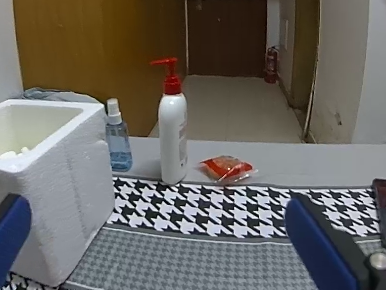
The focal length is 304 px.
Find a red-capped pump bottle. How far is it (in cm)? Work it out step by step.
Location: (173, 133)
Endpoints: (157, 122), (187, 120)
Span in the image = sqrt((187 - 157)^2 + (122 - 120)^2) = 30 px
True span ≈ 4.6 cm
Depth = focal length * true span / span in the image = 304 * 4.6 / 30 = 46.6 cm
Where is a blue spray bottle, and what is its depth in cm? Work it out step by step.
Location: (118, 138)
Endpoints: (112, 98), (123, 172)
Span in the image = sqrt((123 - 112)^2 + (172 - 98)^2) = 75 px
True span ≈ 13.5 cm
Depth = focal length * true span / span in the image = 304 * 13.5 / 75 = 54.7 cm
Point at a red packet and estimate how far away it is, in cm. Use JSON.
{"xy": [226, 168], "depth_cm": 48.3}
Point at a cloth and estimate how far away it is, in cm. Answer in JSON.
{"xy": [206, 267], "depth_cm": 31.8}
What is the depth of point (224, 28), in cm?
378.6
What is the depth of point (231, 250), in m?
0.34
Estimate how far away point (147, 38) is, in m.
2.25
